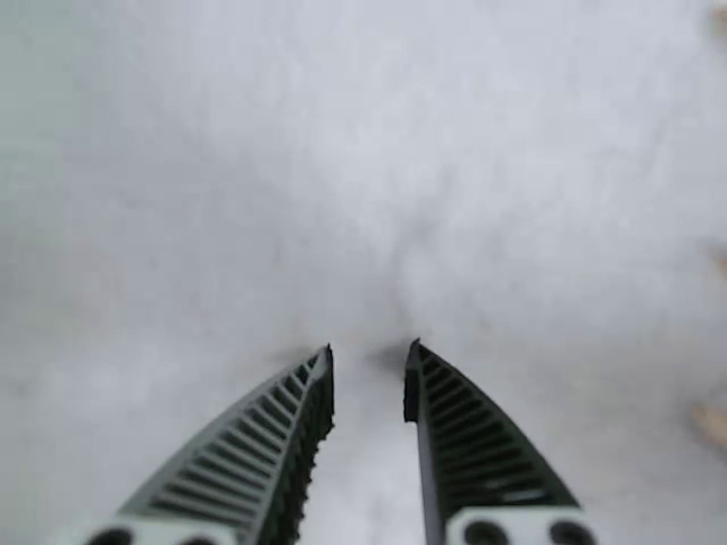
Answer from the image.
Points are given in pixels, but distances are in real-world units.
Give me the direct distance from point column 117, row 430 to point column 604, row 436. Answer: 0.126 metres
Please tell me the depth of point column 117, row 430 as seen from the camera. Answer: 0.134 metres
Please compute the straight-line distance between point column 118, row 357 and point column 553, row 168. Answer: 0.114 metres
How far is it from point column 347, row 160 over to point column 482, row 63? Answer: 0.036 metres
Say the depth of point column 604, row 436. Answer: 0.133 metres
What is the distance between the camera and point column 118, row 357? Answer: 0.129 metres
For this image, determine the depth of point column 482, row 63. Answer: 0.110 metres
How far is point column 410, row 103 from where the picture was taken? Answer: 0.113 metres
